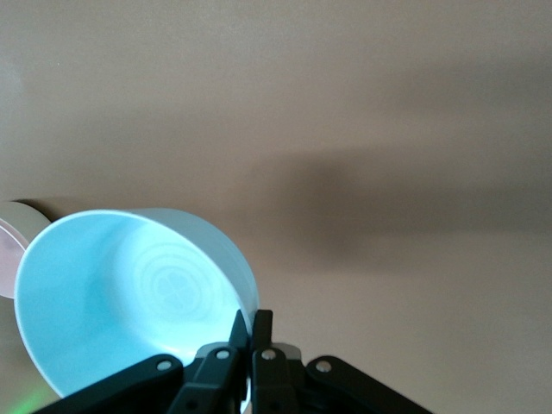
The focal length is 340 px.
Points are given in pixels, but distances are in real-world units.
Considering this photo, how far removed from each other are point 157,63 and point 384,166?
0.215 m

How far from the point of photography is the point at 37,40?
305 millimetres

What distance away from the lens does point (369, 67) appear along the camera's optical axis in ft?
0.828

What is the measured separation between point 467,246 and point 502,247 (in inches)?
1.10

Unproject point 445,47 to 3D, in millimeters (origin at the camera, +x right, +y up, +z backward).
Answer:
(119, 114, -236)

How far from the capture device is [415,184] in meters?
0.282

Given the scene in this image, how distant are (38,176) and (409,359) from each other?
46.5cm

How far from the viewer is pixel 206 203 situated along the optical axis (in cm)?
34.0

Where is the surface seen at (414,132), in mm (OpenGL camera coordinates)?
(109, 61, -265)

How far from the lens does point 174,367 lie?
4.25 inches

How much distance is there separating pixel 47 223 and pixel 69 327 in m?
0.284

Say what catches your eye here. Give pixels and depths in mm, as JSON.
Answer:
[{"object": "nested bowls", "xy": [27, 222], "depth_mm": 378}, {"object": "bowl", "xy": [129, 292], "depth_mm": 194}]

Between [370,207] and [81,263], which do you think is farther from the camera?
[370,207]

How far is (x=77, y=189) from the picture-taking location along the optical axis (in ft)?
1.218

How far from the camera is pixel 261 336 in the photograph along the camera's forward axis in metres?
0.132

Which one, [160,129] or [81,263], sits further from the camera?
[160,129]

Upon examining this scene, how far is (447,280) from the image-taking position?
12.39 inches
